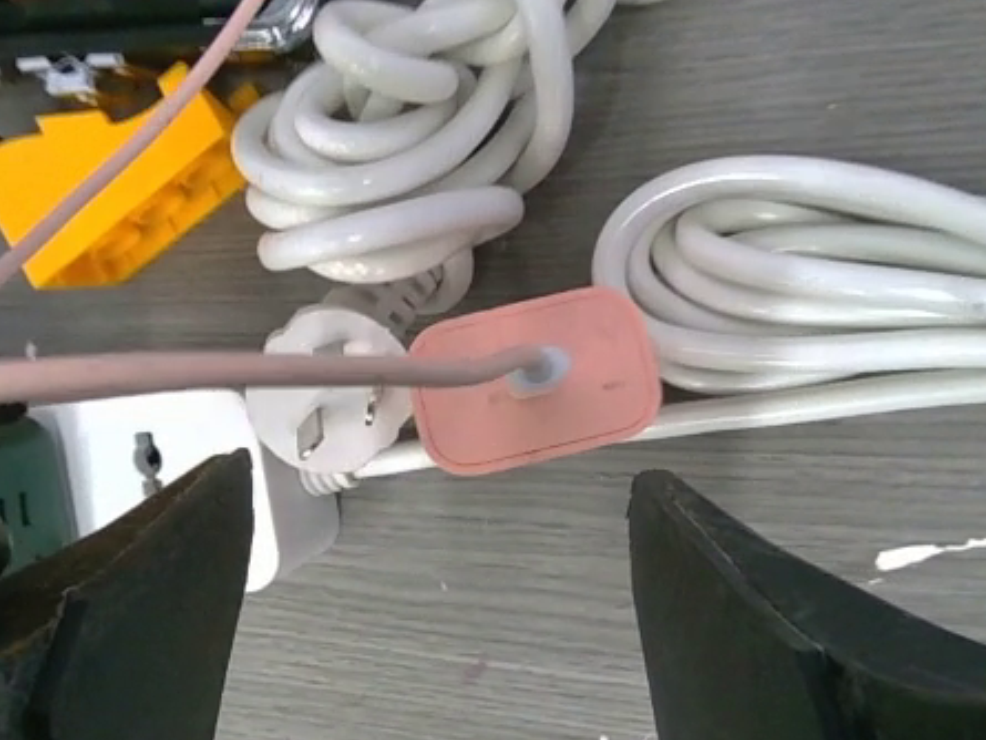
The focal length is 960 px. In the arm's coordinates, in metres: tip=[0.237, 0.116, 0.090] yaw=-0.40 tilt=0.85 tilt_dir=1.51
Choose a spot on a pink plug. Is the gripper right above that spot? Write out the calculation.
Pink plug: at (572, 406)
Going straight down, the gripper lands at: (481, 463)
Gap right in the image ≈ 0.014 m
Gap up in the image ≈ 0.010 m
Image right, in the arm's axes = (cos(yaw), sin(yaw)) = (cos(-0.40), sin(-0.40)) = (0.921, -0.389)
Image up, in the arm's axes = (-sin(yaw), cos(yaw)) = (0.389, 0.921)
Move = gap right * image right + gap up * image up = 0.014 * (0.921, -0.389) + 0.010 * (0.389, 0.921) = (0.017, 0.004) m
Target = tip + move = (0.237, 0.116) + (0.017, 0.004) = (0.254, 0.120) m
Distance to move = sqrt(0.017^2 + 0.004^2) = 0.017 m
Lined up (within 0.02 m)? 0.017 < 0.02, so yes
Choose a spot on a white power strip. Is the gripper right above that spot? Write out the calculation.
White power strip: at (187, 428)
Going straight down, the gripper lands at: (481, 463)
Gap right in the image ≈ -0.080 m
Gap up in the image ≈ -0.001 m
Image right, in the arm's axes = (cos(yaw), sin(yaw)) = (cos(-0.40), sin(-0.40)) = (0.921, -0.389)
Image up, in the arm's axes = (-sin(yaw), cos(yaw)) = (0.389, 0.921)
Move = gap right * image right + gap up * image up = -0.080 * (0.921, -0.389) + (-0.001) * (0.389, 0.921) = (-0.074, 0.030) m
Target = tip + move = (0.237, 0.116) + (-0.074, 0.030) = (0.163, 0.146) m
Distance to move = sqrt((-0.074)^2 + 0.030^2) = 0.080 m
Lined up (within 0.02 m)? 0.080 >= 0.02, so no
